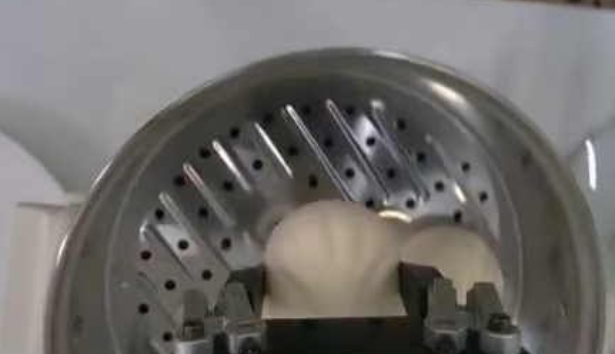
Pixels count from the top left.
The nearer to the camera, of the steamed baozi @ 333,259 and pixel 584,183, is the steamed baozi @ 333,259.
Of the pair pixel 464,132 and pixel 204,77, the one farther out is pixel 204,77.
The 3D distance between pixel 243,334 and the steamed baozi @ 333,259 comes to 88 mm.
The direct distance between pixel 464,132 and pixel 584,183 works out to 262 mm.
The actual distance between pixel 159,150 and pixel 204,77 is close to 166 mm.
